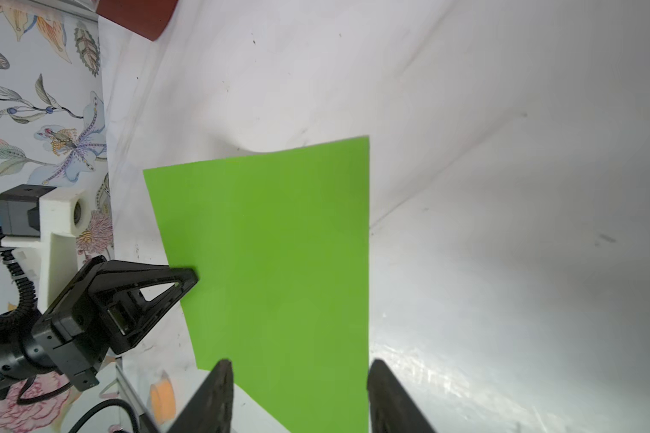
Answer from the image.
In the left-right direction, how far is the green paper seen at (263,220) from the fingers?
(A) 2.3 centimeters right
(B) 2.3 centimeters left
(B)
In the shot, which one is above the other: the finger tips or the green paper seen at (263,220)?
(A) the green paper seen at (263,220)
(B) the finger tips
(A)
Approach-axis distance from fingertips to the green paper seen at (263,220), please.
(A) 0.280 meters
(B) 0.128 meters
(B)
